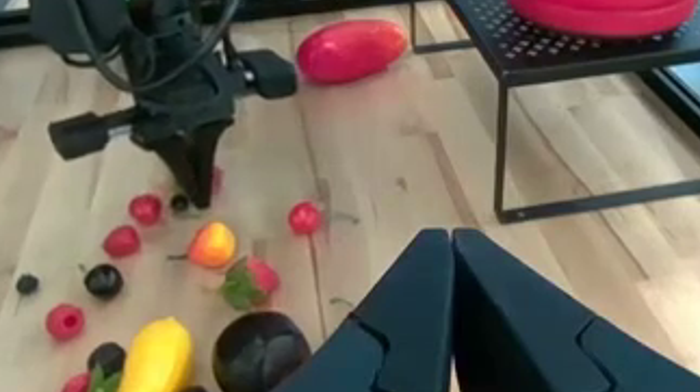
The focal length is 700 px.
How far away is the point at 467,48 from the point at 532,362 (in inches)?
29.61

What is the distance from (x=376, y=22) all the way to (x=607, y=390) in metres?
0.705

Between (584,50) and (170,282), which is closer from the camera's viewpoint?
(584,50)

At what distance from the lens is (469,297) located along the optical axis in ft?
0.284

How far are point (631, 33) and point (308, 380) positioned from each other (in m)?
0.467

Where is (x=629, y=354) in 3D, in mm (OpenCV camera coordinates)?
(27, 15, 66)

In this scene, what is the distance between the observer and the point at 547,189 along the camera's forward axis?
574mm

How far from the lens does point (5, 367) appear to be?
0.471 metres

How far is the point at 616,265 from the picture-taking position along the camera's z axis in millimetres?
499

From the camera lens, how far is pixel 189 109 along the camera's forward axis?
1.641 ft

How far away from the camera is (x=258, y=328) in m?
0.425

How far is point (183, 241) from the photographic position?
558 mm

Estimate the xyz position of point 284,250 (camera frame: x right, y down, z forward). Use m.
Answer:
(-0.048, 0.040, 0.539)

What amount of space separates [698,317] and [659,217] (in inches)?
4.00

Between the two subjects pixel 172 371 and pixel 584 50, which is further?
pixel 584 50

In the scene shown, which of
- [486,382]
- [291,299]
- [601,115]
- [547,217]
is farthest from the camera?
[601,115]

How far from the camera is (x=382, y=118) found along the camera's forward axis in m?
0.680

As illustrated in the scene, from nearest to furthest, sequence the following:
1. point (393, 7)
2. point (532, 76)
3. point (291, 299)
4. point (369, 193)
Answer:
1. point (532, 76)
2. point (291, 299)
3. point (369, 193)
4. point (393, 7)

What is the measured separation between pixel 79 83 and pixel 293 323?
1.564 feet

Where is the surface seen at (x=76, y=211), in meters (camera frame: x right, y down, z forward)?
(-0.224, 0.011, 0.598)

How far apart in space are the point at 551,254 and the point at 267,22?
0.504 m

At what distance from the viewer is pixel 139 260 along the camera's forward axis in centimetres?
54.3

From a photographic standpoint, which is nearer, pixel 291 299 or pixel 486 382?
pixel 486 382
